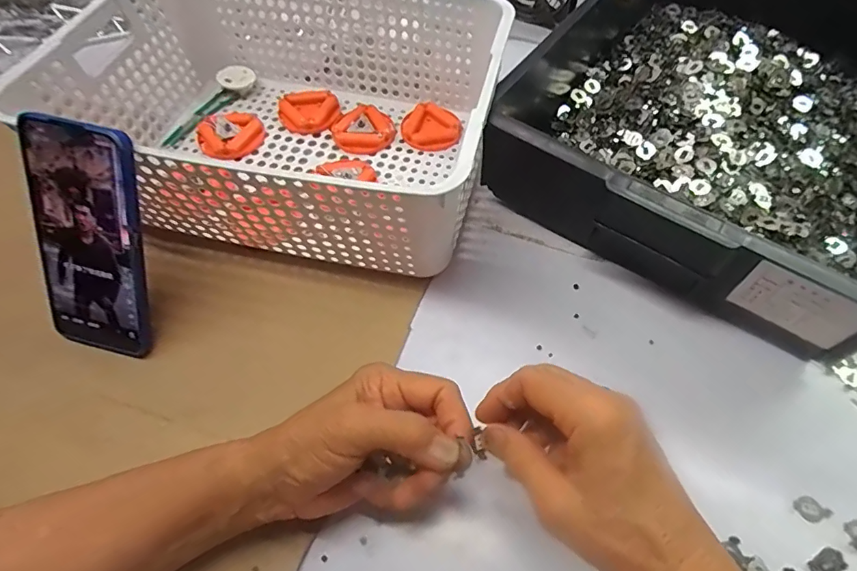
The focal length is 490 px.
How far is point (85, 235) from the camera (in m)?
0.332
